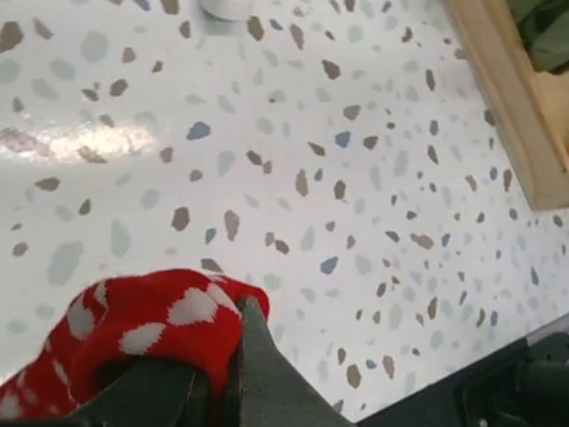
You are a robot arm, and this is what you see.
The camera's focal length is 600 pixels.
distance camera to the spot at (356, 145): 49.5 centimetres
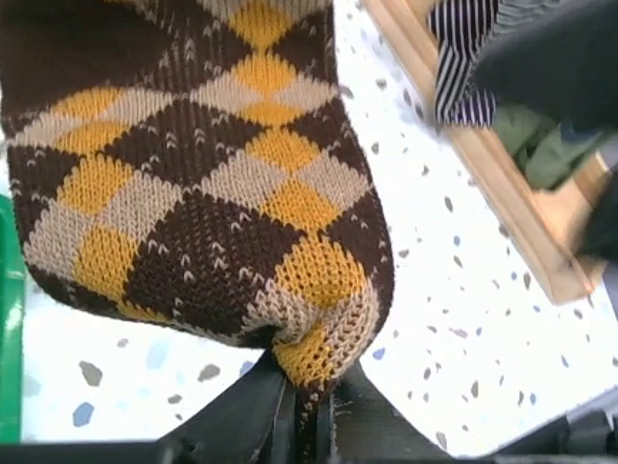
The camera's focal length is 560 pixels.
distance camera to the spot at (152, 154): 11.5 centimetres
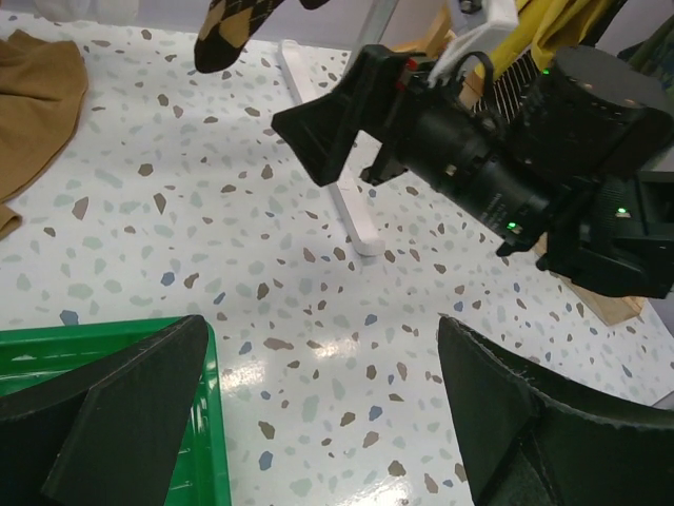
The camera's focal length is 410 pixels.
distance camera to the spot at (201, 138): 50.5 centimetres
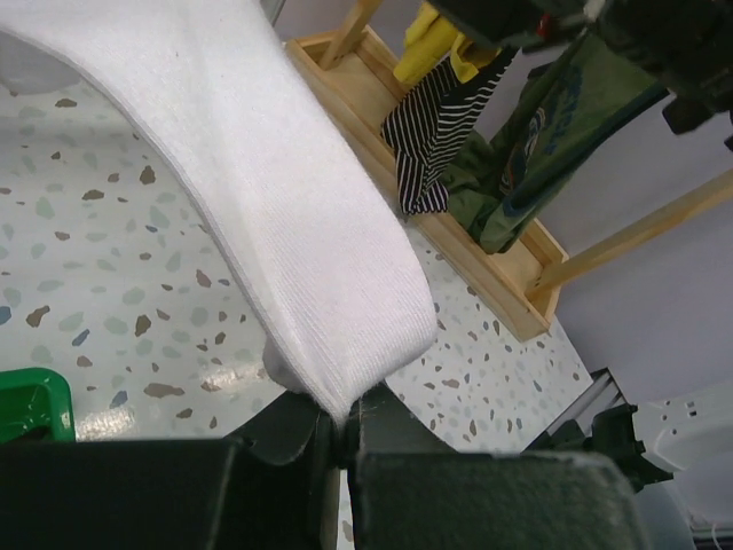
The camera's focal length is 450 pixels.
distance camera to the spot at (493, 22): 24.8 centimetres
